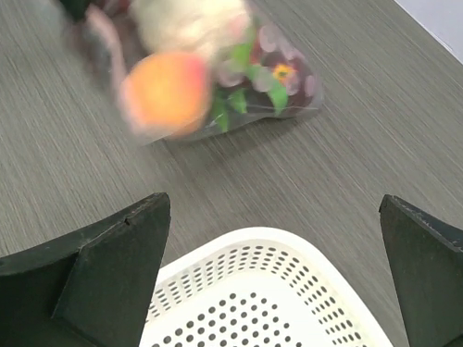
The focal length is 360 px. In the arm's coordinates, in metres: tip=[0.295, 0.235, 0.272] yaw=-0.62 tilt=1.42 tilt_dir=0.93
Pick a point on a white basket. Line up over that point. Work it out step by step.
White basket: at (261, 242)
Spot straight below the gripper: (235, 306)
Gap right in the picture ~ 0.015 m
Gap up in the picture ~ 0.041 m
Picture right, in the arm's axes = (cos(yaw), sin(yaw)) = (cos(-0.62), sin(-0.62)) = (0.814, -0.581)
Picture up, in the arm's axes = (-sin(yaw), cos(yaw)) = (0.581, 0.814)
Move = gap right * picture right + gap up * picture up = 0.015 * (0.814, -0.581) + 0.041 * (0.581, 0.814) = (0.036, 0.025) m
Target = tip + move = (0.295, 0.235) + (0.036, 0.025) = (0.331, 0.260) m
Distance to move = sqrt(0.036**2 + 0.025**2) = 0.044 m
Lined up already (within 0.02 m)? 0.044 >= 0.02, so no
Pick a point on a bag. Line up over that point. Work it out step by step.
Bag: at (288, 88)
Spot straight below the gripper: (235, 306)
Gap right in the picture ~ 0.038 m
Gap up in the picture ~ 0.220 m
Picture right, in the arm's axes = (cos(yaw), sin(yaw)) = (cos(-0.62), sin(-0.62)) = (0.814, -0.581)
Picture up, in the arm's axes = (-sin(yaw), cos(yaw)) = (0.581, 0.814)
Move = gap right * picture right + gap up * picture up = 0.038 * (0.814, -0.581) + 0.220 * (0.581, 0.814) = (0.159, 0.157) m
Target = tip + move = (0.295, 0.235) + (0.159, 0.157) = (0.454, 0.392) m
Distance to move = sqrt(0.159**2 + 0.157**2) = 0.223 m
Lined up already (within 0.02 m)? 0.223 >= 0.02, so no
